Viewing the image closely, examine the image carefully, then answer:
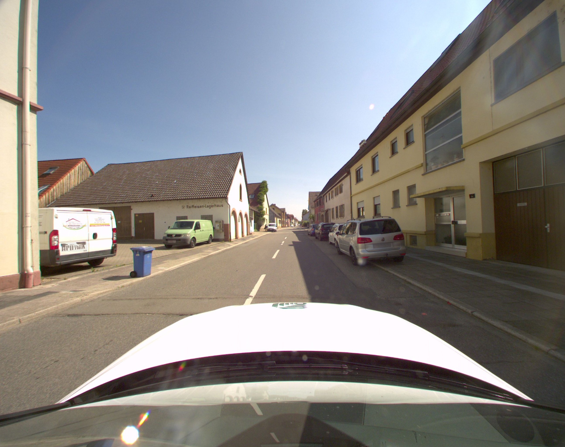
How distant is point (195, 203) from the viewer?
65.5 ft

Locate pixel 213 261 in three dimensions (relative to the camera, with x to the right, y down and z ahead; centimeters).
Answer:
(-319, 167, 922)

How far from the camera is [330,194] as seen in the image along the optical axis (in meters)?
30.4

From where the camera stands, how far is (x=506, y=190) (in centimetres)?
720

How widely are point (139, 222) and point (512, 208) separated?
25.9 m

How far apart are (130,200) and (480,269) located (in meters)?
25.1

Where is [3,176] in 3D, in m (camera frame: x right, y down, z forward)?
(-6.53, -1.04, 4.88)

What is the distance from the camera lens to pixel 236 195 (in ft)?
75.1

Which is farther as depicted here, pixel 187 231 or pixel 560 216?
pixel 187 231

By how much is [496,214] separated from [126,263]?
13.5m

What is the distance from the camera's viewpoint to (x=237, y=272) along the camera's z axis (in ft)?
22.2

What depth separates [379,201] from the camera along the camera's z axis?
14691 millimetres

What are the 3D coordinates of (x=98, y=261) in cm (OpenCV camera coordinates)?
(-755, 156, 847)

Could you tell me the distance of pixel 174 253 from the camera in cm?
1177

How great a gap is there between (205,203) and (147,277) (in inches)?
550

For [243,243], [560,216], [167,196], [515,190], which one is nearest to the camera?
[560,216]

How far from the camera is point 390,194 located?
1283cm

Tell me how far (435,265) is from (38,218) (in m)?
11.2

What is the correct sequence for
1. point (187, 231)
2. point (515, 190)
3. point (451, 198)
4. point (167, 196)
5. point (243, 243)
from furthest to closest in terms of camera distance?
point (167, 196), point (243, 243), point (187, 231), point (451, 198), point (515, 190)

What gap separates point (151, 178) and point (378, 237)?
80.9 ft

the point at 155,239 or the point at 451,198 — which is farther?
the point at 155,239

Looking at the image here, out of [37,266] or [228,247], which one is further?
[228,247]

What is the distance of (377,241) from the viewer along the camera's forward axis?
6.98 metres
